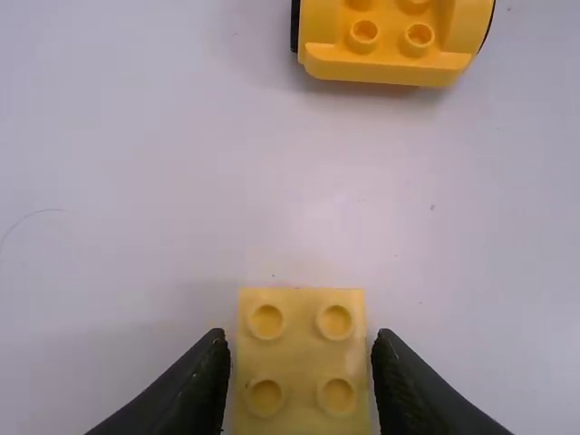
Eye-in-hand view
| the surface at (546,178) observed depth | 119 mm |
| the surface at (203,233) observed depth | 112 mm |
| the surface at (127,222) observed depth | 112 mm |
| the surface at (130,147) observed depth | 118 mm |
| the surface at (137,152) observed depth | 118 mm |
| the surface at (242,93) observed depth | 124 mm |
